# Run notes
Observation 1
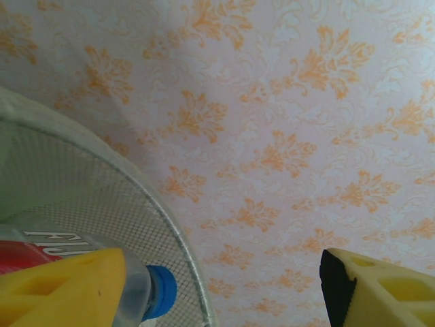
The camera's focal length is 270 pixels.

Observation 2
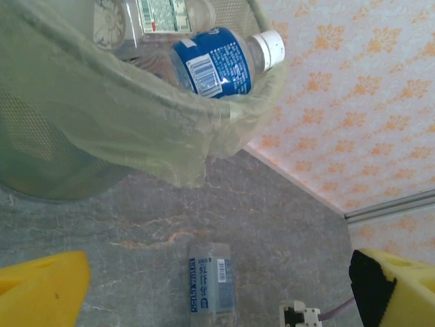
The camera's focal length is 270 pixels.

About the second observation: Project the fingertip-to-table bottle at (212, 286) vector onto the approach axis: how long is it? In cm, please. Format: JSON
{"answer_cm": 20.0}
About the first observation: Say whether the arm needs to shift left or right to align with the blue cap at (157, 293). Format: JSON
{"answer": "left"}
